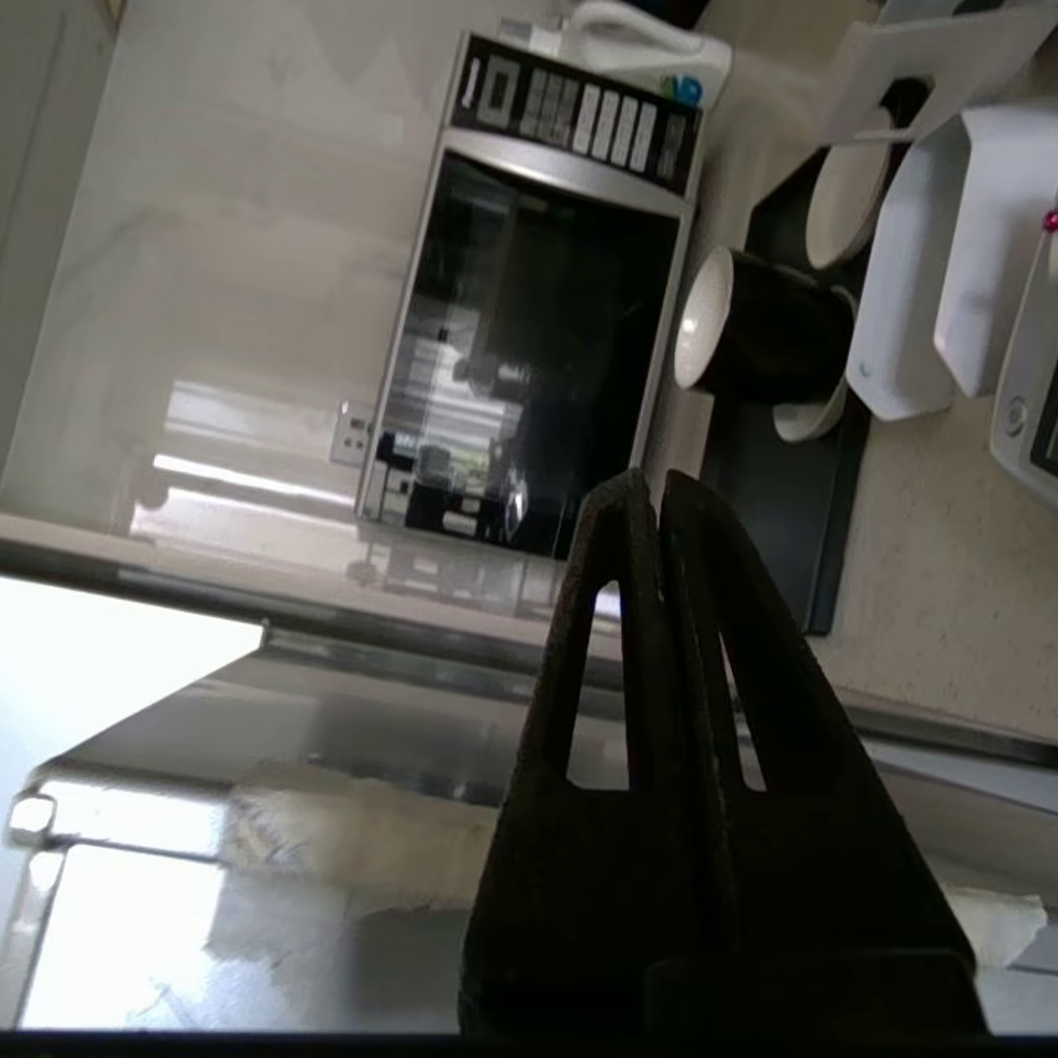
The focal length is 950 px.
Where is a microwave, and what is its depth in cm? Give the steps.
Position in the image: (529, 343)
Edges: (483, 541), (592, 75)
Size in the image = √((592 − 483)² + (541 − 75)²) = 479 px
Actual size ≈ 50.7 cm
Depth = focal length × actual size ÷ size in the image = 950 × 50.7 ÷ 479 = 100.6 cm
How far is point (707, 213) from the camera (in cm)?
107.5
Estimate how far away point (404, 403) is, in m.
1.006
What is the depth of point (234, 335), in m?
1.391
